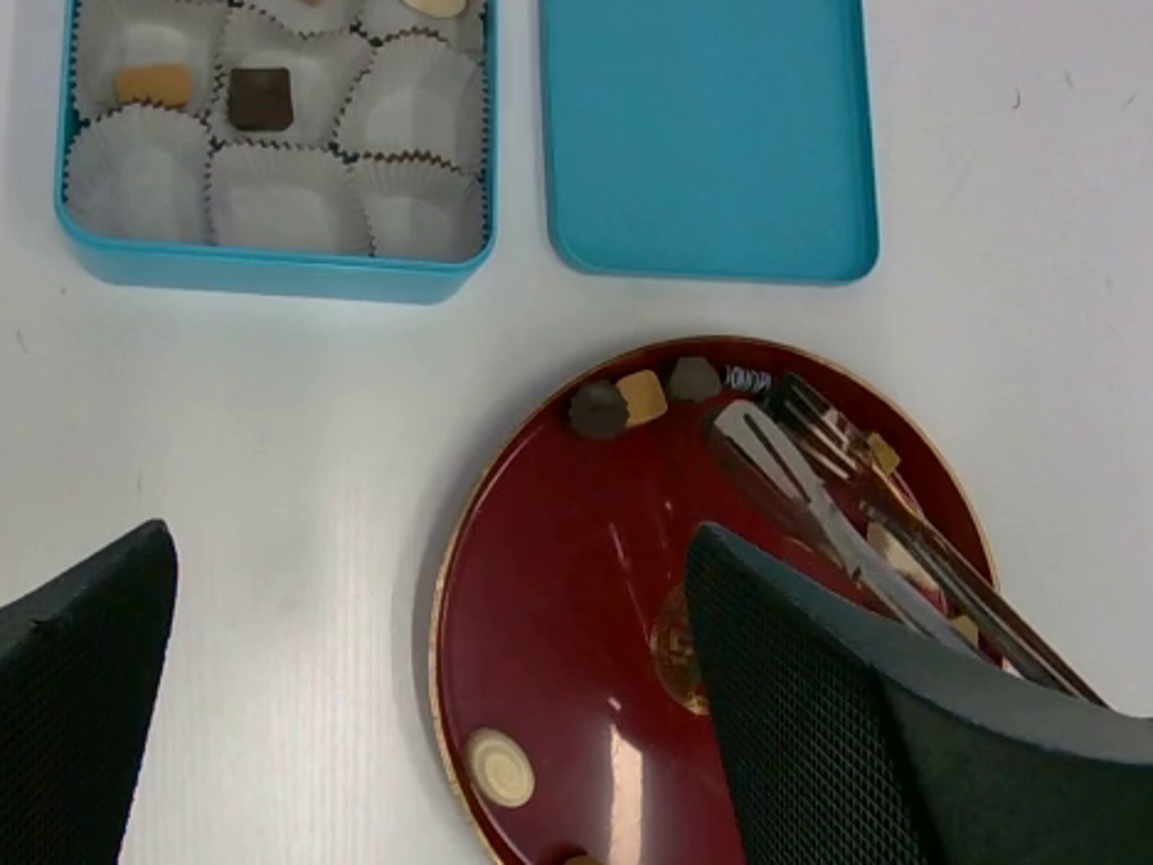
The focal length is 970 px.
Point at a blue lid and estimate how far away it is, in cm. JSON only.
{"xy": [703, 65], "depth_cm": 51.9}
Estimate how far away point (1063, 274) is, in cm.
55.5
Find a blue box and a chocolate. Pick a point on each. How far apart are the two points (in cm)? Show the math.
Blue box: at (178, 264), depth ≈ 40.7 cm
Chocolate: at (259, 89), depth ≈ 44.3 cm
Difference across the image ≈ 9.1 cm
Depth difference = 44.3 - 40.7 = 3.6 cm
Straight-line distance = √(difference across the image² + depth difference²) = √(9.1² + 3.6²) = 9.8 cm
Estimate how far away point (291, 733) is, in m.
0.432
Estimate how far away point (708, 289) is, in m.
0.504
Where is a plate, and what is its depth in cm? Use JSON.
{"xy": [560, 627], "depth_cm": 46.1}
